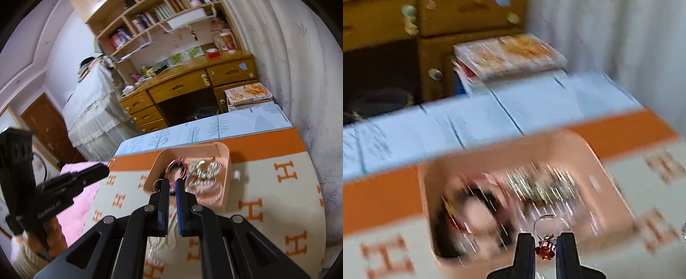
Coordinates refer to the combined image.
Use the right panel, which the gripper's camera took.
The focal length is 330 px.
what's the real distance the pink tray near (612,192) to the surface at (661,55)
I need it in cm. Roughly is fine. 42
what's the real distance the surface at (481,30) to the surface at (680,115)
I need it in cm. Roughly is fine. 67
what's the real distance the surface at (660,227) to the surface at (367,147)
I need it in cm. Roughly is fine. 37
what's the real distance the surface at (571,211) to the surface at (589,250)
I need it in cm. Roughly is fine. 5
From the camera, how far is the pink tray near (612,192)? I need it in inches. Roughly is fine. 12
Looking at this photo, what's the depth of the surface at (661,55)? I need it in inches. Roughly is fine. 23
